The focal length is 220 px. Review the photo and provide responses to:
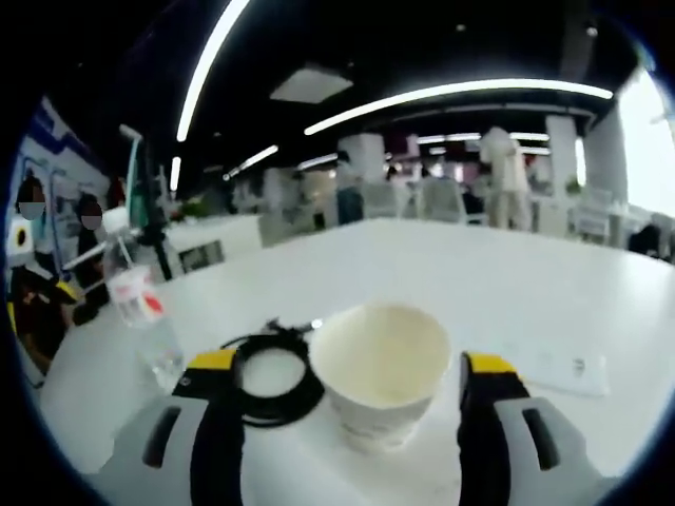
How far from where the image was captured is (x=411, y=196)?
3.004 meters

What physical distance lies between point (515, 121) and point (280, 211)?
5.850m

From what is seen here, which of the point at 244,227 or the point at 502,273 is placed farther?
the point at 244,227

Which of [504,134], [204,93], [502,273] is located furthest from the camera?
[204,93]

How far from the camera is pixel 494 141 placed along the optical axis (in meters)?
1.656

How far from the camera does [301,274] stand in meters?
0.413

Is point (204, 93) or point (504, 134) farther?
point (204, 93)

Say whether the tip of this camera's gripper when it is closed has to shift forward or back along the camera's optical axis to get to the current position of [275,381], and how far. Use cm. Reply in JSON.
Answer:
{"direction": "forward", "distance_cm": 3.9}

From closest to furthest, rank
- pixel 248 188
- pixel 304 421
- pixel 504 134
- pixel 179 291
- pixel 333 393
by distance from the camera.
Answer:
pixel 333 393 < pixel 304 421 < pixel 179 291 < pixel 504 134 < pixel 248 188

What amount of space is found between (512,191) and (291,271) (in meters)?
2.219

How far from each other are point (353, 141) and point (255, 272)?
5.169 metres

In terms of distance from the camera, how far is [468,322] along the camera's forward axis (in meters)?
0.219

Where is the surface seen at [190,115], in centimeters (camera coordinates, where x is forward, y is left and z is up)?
(239.9, 256.6, 227.7)

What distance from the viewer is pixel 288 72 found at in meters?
2.136

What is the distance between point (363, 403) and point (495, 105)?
5.339 m

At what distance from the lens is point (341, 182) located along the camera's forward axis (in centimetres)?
344.5

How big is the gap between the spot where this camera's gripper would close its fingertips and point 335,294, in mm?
196

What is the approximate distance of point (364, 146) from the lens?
4875 mm

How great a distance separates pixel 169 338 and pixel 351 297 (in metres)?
0.241

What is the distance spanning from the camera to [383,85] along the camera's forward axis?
2.965 metres

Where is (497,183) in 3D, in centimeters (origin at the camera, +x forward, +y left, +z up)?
(180.0, -148.0, 71.9)

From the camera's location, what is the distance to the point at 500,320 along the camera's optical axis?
206 millimetres

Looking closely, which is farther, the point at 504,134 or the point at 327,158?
the point at 327,158

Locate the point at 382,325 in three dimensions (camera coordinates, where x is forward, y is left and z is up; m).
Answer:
(0.125, -0.019, -0.040)

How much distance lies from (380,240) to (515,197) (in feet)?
6.626

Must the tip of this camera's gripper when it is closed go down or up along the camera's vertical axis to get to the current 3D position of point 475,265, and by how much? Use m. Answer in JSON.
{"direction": "up", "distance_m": 0.038}

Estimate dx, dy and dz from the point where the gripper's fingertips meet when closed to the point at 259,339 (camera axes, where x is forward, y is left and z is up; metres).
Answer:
(0.079, 0.103, -0.031)
